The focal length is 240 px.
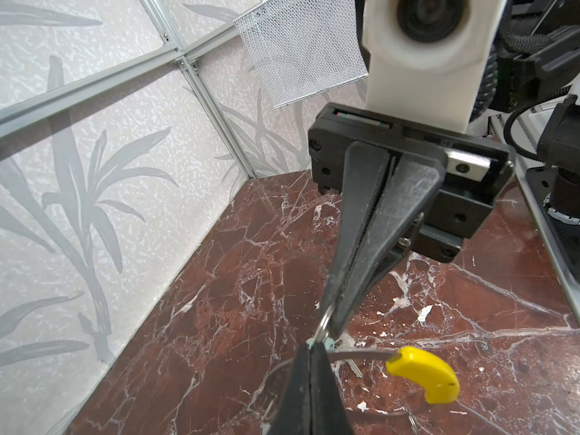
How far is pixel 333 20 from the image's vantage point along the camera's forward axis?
0.50 meters

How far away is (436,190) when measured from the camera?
0.338 feet

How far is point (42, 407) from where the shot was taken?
457 mm

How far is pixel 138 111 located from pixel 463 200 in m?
0.72

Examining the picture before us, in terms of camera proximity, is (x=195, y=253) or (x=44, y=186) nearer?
(x=44, y=186)

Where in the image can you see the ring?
[423, 372]

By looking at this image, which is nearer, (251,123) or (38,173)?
(38,173)

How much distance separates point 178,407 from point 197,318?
0.465ft

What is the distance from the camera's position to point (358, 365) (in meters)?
0.31

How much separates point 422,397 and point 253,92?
29.42 inches

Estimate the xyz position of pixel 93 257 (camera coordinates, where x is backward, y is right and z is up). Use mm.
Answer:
(-533, -394, -76)

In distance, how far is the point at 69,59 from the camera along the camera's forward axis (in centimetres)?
52.2

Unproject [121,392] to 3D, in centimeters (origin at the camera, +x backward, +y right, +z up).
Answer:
(-45.0, -28.8, -28.2)

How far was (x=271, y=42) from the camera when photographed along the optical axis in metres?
0.57

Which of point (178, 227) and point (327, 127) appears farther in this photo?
point (178, 227)

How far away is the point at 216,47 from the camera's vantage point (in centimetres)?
64.8

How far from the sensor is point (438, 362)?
0.383 feet

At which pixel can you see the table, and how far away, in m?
(229, 301), 0.489 m

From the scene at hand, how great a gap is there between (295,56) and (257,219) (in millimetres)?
378
